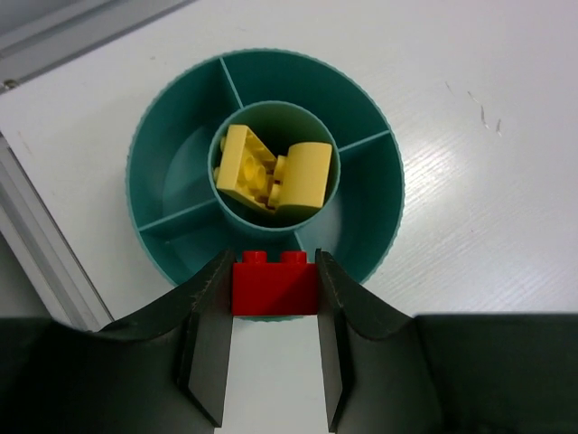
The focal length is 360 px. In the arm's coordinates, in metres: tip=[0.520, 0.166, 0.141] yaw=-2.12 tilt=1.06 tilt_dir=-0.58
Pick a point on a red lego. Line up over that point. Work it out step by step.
Red lego: at (275, 288)
Spot straight below the gripper: (276, 261)
Gap right in the picture ~ -0.001 m
Gap up in the picture ~ -0.011 m
Picture right, in the arm's axes = (cos(yaw), sin(yaw)) = (cos(-2.12), sin(-2.12)) = (-0.522, -0.853)
Picture up, in the arm's axes = (-sin(yaw), cos(yaw)) = (0.853, -0.522)
Move = gap right * picture right + gap up * picture up = -0.001 * (-0.522, -0.853) + (-0.011) * (0.853, -0.522) = (-0.009, 0.007) m
Goal = tip + move = (0.520, 0.166) + (-0.009, 0.007) = (0.511, 0.173) m
Distance to move = sqrt((-0.009)**2 + 0.007**2) = 0.011 m
Already lined up (within 0.02 m)? 0.011 < 0.02, so yes
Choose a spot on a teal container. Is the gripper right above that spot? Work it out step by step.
Teal container: at (195, 108)
Spot straight below the gripper: (276, 261)
Gap right in the picture ~ -0.051 m
Gap up in the picture ~ 0.101 m
Picture right, in the arm's axes = (cos(yaw), sin(yaw)) = (cos(-2.12), sin(-2.12)) = (-0.522, -0.853)
Picture up, in the arm's axes = (-sin(yaw), cos(yaw)) = (0.853, -0.522)
Move = gap right * picture right + gap up * picture up = -0.051 * (-0.522, -0.853) + 0.101 * (0.853, -0.522) = (0.113, -0.009) m
Goal = tip + move = (0.520, 0.166) + (0.113, -0.009) = (0.633, 0.157) m
Distance to move = sqrt(0.113**2 + (-0.009)**2) = 0.113 m
Lined up (within 0.02 m)? 0.113 >= 0.02, so no
